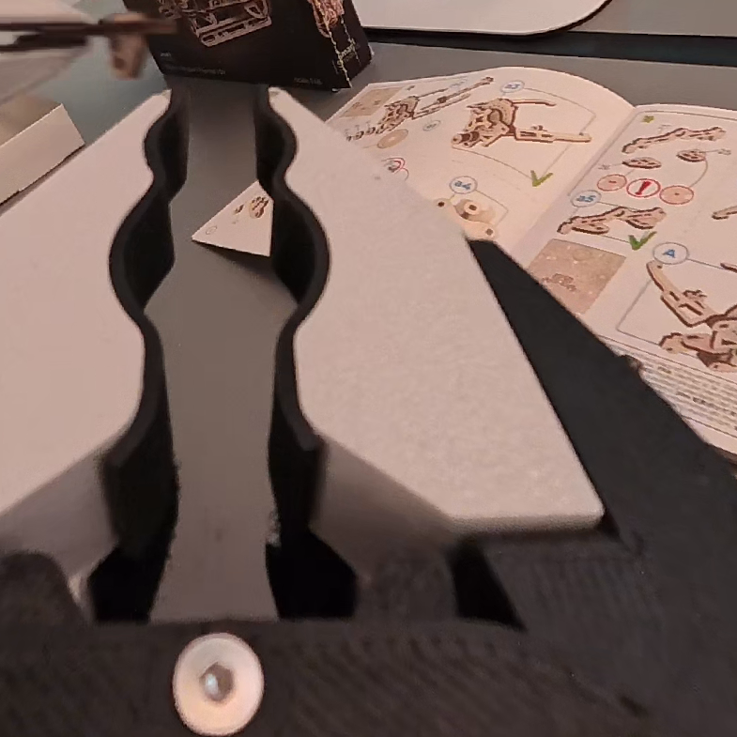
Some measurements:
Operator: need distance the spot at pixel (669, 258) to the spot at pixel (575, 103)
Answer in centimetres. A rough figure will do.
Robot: As the crow flies, the spot at pixel (669, 258) to the spot at pixel (575, 103) is 9 centimetres.
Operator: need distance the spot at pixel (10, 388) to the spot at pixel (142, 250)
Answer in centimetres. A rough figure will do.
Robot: As the crow flies, the spot at pixel (10, 388) to the spot at pixel (142, 250) is 3 centimetres.
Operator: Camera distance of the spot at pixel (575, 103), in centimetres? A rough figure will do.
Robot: Along the camera's viewing axis, the spot at pixel (575, 103) is 31 centimetres out.
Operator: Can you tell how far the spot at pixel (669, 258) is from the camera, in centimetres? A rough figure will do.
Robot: The spot at pixel (669, 258) lies at roughly 26 centimetres from the camera.
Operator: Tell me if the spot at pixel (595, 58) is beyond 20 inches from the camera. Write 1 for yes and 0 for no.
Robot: 0
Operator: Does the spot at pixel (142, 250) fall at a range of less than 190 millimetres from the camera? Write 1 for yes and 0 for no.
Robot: 1
